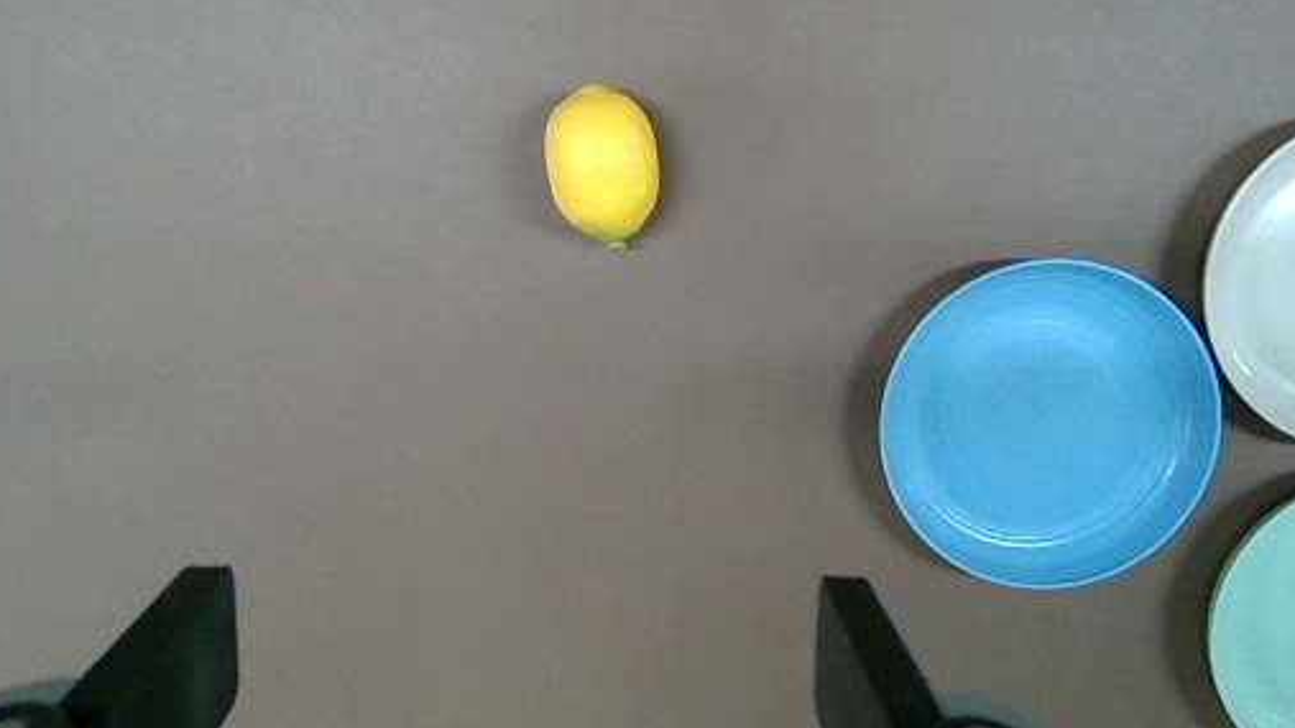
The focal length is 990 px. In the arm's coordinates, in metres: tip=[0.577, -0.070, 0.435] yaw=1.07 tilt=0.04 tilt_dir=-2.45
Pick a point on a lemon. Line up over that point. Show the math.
Lemon: pixel (596, 139)
Going straight down, the gripper lands at: (602, 300)
Offset right in the image ≈ 0.001 m
Offset up in the image ≈ 0.095 m
Image right, in the arm's axes = (cos(yaw), sin(yaw)) = (cos(1.07), sin(1.07)) = (0.480, 0.877)
Image up, in the arm's axes = (-sin(yaw), cos(yaw)) = (-0.877, 0.480)
Move = offset right · image right + offset up · image up = 0.001 · (0.480, 0.877) + 0.095 · (-0.877, 0.480) = (-0.083, 0.046) m
Goal = tip + move = (0.577, -0.070) + (-0.083, 0.046) = (0.494, -0.024) m
Length of the move = √((-0.083)² + 0.046²) = 0.095 m
Lined up to begin with (within 0.02 m)? 0.095 ≥ 0.02, so no
